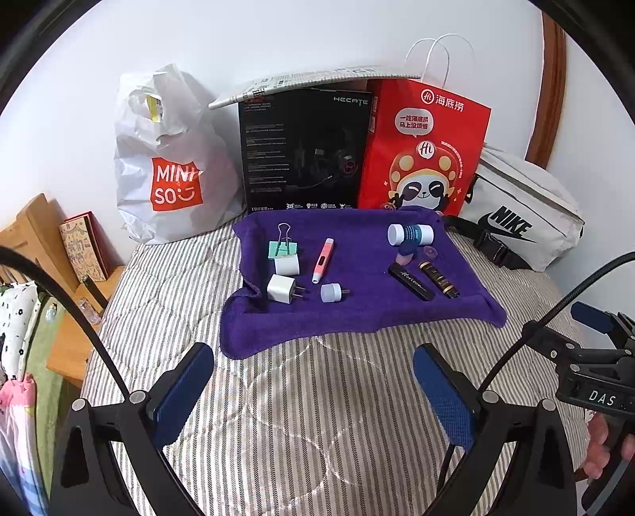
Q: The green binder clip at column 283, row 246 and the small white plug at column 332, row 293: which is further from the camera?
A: the green binder clip
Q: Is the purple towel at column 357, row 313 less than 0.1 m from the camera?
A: No
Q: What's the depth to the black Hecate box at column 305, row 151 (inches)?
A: Estimated at 14.2 in.
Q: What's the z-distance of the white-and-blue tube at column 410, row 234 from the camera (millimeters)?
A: 371 mm, roughly.
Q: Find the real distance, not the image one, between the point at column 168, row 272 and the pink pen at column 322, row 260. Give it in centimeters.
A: Around 24.3 cm, point to point.
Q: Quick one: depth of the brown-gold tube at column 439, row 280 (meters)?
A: The brown-gold tube at column 439, row 280 sits about 0.330 m away.
